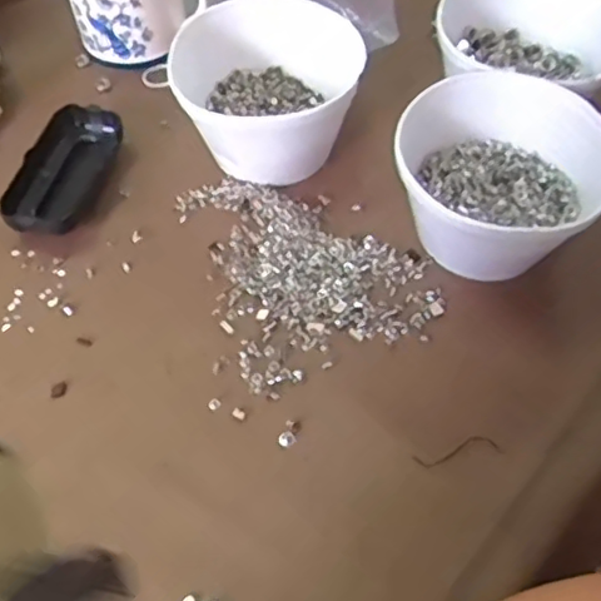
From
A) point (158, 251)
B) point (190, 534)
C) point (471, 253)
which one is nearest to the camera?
point (190, 534)

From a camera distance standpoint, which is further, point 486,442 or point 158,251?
point 158,251

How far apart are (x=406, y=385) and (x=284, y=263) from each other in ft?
0.368

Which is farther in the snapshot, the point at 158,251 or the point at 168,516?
the point at 158,251

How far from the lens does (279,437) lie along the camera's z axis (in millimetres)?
416

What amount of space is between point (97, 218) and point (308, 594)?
0.284 meters

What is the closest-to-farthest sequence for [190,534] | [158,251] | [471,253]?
1. [190,534]
2. [471,253]
3. [158,251]

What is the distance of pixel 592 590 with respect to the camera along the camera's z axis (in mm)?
314

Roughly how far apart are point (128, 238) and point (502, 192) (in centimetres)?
25.2

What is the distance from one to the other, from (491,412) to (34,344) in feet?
0.915

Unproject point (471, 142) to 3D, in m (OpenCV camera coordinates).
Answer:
(0.116, -0.108, 0.491)

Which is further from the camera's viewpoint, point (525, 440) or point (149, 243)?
point (149, 243)

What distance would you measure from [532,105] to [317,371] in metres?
0.219

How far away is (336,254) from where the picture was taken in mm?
481

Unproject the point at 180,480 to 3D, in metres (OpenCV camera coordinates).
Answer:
(-0.065, 0.098, 0.403)

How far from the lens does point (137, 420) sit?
0.422 metres

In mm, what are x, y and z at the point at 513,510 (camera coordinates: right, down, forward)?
(115, 113, 393)

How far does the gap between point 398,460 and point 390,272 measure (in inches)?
5.05

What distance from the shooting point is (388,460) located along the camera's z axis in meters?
0.407

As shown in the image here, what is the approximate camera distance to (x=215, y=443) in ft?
1.364

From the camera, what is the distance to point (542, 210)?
0.458 metres

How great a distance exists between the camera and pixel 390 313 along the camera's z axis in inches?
18.05

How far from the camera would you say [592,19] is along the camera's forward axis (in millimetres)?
531
